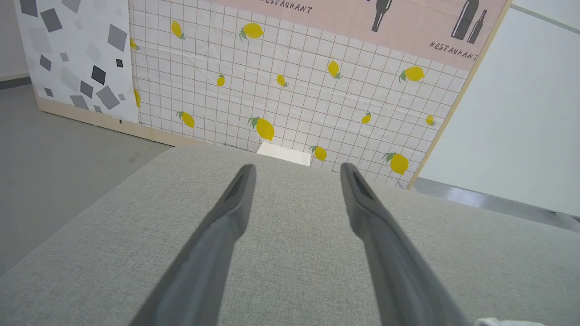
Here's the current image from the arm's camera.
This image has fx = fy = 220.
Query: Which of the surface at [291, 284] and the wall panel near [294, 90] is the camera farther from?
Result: The wall panel near [294, 90].
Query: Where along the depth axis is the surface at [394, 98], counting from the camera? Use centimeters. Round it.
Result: 82 cm.
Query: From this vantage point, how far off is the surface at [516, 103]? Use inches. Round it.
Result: 36 in.
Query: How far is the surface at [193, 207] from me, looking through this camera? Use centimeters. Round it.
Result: 29 cm.
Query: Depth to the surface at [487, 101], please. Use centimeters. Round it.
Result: 94 cm.
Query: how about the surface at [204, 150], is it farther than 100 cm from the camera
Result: No.
